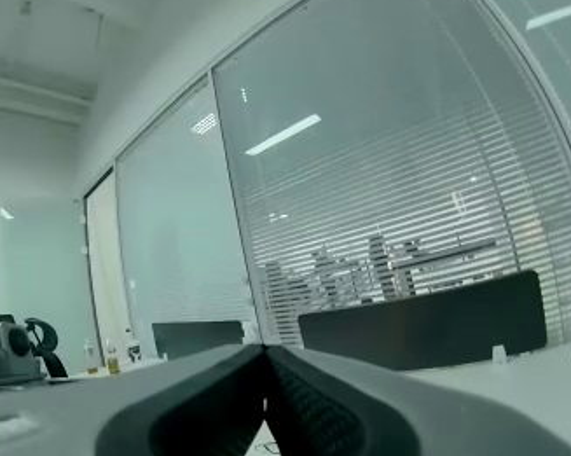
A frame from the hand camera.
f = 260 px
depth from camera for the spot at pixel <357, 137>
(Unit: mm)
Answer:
861 millimeters from the camera.
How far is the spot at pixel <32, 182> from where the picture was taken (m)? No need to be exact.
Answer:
1.89 meters, roughly.
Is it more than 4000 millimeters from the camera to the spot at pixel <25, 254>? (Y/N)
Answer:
N.
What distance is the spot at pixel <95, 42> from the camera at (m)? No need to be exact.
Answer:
Somewhere near 1.71 meters.
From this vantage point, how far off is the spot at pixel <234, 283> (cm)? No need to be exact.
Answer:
It's roughly 113 centimeters from the lens.
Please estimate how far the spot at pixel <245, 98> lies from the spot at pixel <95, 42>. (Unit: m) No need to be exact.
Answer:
roughly 1.94 meters
